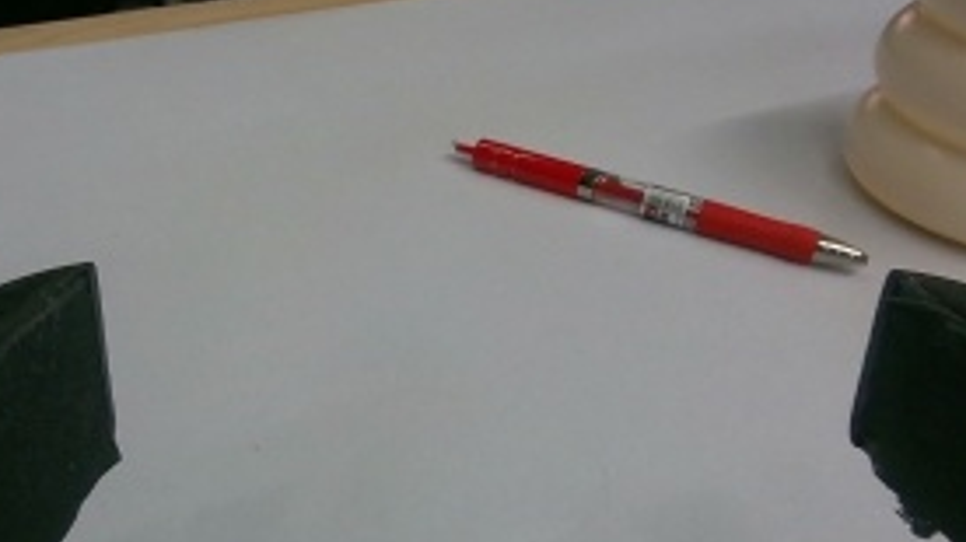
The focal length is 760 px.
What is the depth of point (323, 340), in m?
0.224
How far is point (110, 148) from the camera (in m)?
0.310
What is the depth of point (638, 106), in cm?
34.8
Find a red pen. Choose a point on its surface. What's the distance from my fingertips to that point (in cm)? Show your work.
Where the fingertips would meet: at (474, 316), depth ~ 11.4 cm
Red pen: at (659, 201), depth ~ 26.8 cm
Forward = object depth - fingertip depth = 26.8 - 11.4 = 15.4 cm
Right of the fingertips ~ 7.9 cm
Down from the fingertips ~ -3.1 cm
Straight-line distance = sqrt(forward**2 + right**2 + down**2) = sqrt(15.4**2 + 7.9**2 + (-3.1)**2) = 17.6 cm
